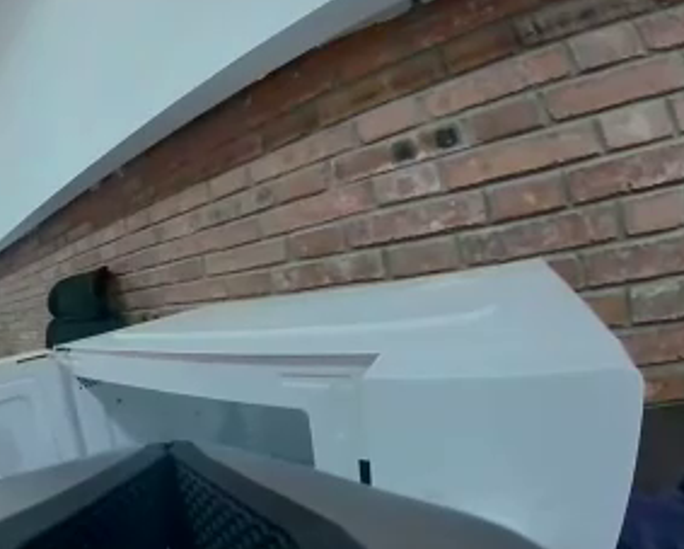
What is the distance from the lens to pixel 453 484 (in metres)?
0.143

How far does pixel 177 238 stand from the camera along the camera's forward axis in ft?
2.902

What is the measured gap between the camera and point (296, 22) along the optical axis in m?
0.540

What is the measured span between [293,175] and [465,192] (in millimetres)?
317

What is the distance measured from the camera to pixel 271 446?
1.673ft

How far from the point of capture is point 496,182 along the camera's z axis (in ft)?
1.968

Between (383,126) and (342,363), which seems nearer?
(342,363)

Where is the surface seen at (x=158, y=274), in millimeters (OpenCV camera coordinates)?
(-502, 1, 932)

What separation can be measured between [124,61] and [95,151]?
0.858 ft

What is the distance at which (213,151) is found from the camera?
797 mm

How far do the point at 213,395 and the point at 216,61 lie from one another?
2.078 feet

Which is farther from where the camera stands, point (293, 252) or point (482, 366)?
point (293, 252)

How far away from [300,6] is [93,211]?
0.972 meters

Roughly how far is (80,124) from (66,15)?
42.7 centimetres

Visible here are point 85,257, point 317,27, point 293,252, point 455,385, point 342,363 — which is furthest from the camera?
point 85,257

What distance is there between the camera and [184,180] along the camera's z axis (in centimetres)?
84.6

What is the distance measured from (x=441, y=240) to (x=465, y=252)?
0.043 m

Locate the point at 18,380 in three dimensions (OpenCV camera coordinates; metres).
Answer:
(-0.307, 0.114, 0.256)

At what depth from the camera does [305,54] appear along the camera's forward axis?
674mm

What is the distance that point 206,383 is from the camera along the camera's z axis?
227 mm

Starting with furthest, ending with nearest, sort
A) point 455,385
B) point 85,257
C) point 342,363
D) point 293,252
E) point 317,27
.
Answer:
1. point 85,257
2. point 293,252
3. point 317,27
4. point 342,363
5. point 455,385

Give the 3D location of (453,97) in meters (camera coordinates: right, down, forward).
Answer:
(0.194, -0.276, 0.600)

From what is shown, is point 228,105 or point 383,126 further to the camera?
point 228,105
